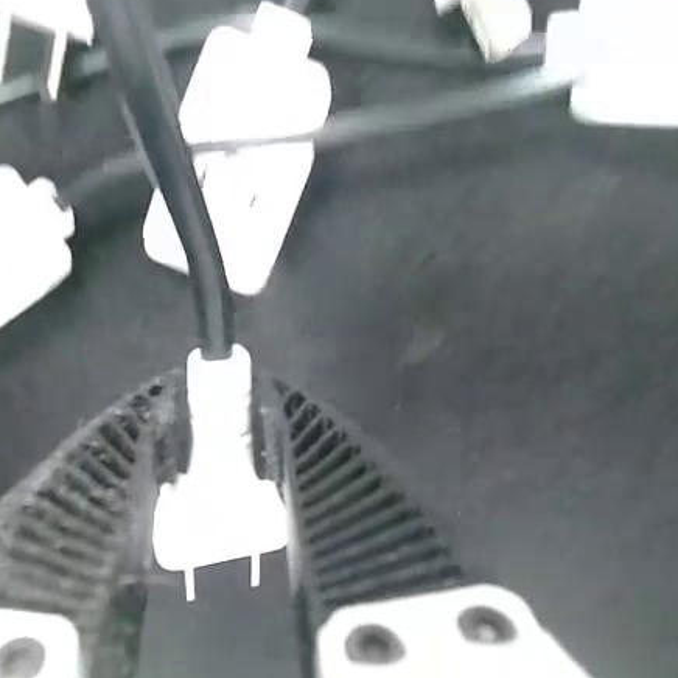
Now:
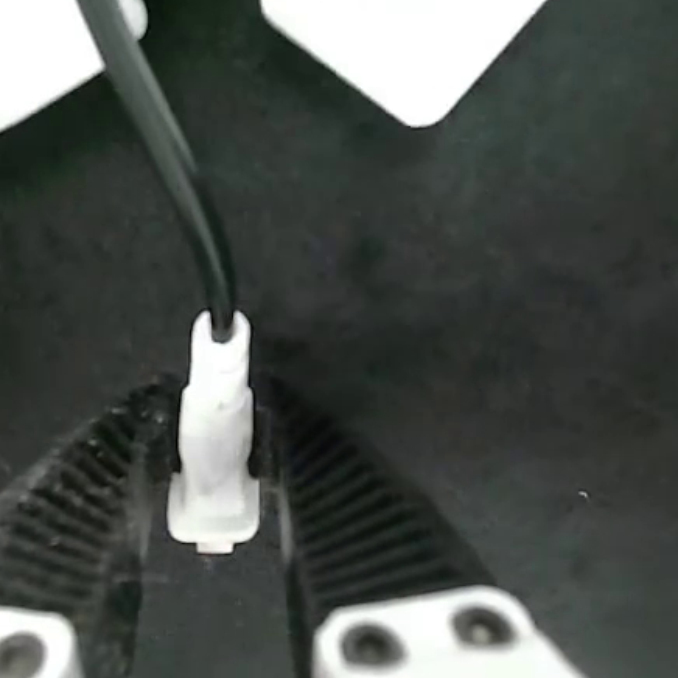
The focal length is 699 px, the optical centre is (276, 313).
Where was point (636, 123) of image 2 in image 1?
[392, 263]
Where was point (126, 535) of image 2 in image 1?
on the gripper
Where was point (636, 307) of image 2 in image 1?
[440, 382]
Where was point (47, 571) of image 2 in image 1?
on the gripper
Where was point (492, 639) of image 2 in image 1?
on the gripper
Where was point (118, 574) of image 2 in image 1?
on the gripper
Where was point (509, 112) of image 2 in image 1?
[312, 268]
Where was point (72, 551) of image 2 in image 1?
on the gripper
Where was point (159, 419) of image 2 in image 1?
on the gripper
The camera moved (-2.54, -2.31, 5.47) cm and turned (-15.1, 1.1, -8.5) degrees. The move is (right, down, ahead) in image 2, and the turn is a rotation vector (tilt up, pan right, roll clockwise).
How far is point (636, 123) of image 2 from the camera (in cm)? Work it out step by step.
Same point in image 1: (392, 263)
Lens distortion: small
Corrected for the turn = (392, 263) rotated by (15.1, -1.1, 8.5) degrees = (404, 89)
Disparity in x = 404 − 636 = -232 px
Pixels from centre = 404 − 276 = 128 px
Depth = (focal length × move right − pixels from centre × move ahead) / disparity = (699 × (-2.54) − 128 × 5.47) / (-232) = (-1775.46 − 700.16) / (-232) = -2475.62 / (-232) = 10.7 cm
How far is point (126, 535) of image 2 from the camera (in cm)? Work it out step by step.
Same point in image 1: it moves with the camera, so can't triangulate
Estimated depth ≈ 9.3 cm
